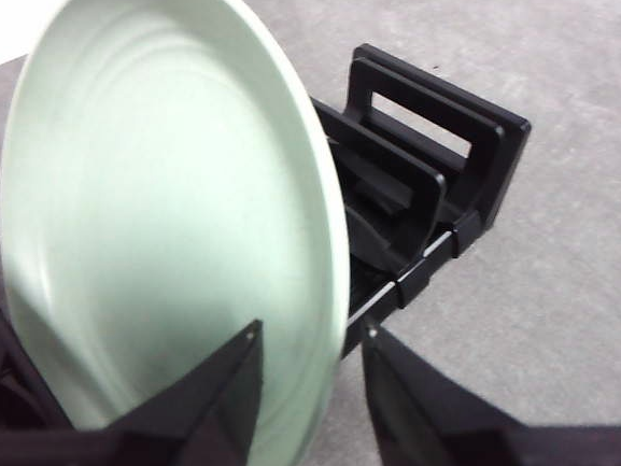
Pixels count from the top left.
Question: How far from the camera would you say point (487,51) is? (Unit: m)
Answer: 0.448 metres

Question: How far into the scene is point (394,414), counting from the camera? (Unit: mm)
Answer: 101 millimetres

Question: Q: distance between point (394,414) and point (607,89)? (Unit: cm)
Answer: 40.7 centimetres

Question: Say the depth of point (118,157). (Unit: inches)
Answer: 8.1 inches

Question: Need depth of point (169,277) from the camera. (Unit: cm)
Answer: 19.2 centimetres

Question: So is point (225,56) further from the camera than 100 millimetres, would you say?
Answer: Yes

